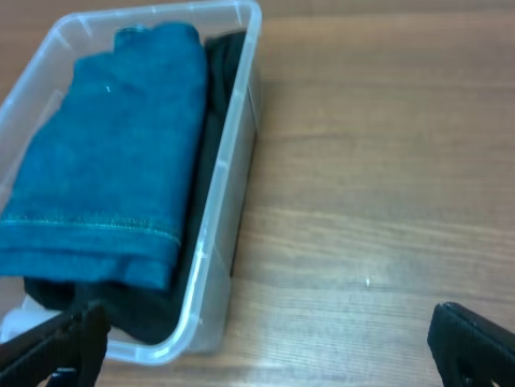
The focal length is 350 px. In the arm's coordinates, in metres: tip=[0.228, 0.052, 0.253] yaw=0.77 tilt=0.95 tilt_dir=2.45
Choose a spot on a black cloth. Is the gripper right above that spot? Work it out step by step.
Black cloth: pixel (144, 310)
Spot straight below the gripper: (311, 368)
Gap right in the image ≈ -0.136 m
Gap up in the image ≈ 0.041 m
Image right, in the arm's axes = (cos(yaw), sin(yaw)) = (cos(0.77), sin(0.77)) = (0.718, 0.696)
Image up, in the arm's axes = (-sin(yaw), cos(yaw)) = (-0.696, 0.718)
Move = gap right × image right + gap up × image up = -0.136 × (0.718, 0.696) + 0.041 × (-0.696, 0.718) = (-0.126, -0.065) m
New position = tip + move = (0.228, 0.052) + (-0.126, -0.065) = (0.102, -0.013) m
Length of the move = √((-0.126)² + (-0.065)²) = 0.142 m
Lined up (within 0.02 m)? 0.142 ≥ 0.02, so no
